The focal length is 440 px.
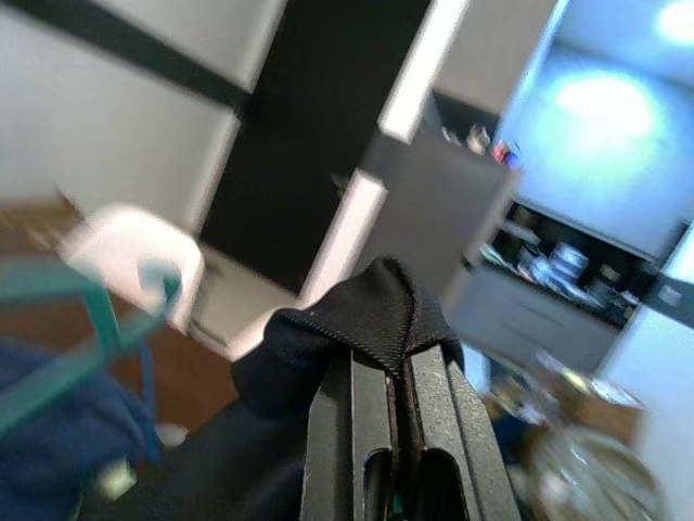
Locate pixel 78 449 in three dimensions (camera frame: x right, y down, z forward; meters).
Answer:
(-0.179, 0.131, 0.295)

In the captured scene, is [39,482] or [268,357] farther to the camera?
[39,482]

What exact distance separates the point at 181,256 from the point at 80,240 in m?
0.207

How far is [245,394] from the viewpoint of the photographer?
4.33 inches

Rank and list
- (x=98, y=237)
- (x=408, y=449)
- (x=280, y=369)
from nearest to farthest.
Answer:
(x=408, y=449) → (x=280, y=369) → (x=98, y=237)

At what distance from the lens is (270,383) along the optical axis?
0.339 feet

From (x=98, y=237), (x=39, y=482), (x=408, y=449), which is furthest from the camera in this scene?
(x=98, y=237)

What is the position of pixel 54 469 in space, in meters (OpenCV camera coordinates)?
(-0.189, 0.139, 0.286)

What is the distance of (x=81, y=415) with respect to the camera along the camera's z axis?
1.036 feet

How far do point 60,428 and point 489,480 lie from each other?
0.329 metres

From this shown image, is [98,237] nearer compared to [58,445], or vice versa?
[58,445]

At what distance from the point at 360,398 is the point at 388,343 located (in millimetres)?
18

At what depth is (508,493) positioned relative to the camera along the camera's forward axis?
0.066m

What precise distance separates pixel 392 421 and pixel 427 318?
3.2 centimetres

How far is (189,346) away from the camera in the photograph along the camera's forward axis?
2.276 feet

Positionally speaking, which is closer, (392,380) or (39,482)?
(392,380)

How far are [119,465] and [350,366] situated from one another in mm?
310

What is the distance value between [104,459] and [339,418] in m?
0.304

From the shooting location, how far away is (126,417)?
13.27 inches

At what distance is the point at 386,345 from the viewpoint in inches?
3.55

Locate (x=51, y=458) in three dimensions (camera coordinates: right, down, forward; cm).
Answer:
(-19.2, 13.3, 28.7)

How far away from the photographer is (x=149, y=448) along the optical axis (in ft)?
1.159

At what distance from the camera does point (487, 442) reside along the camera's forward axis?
0.239 feet
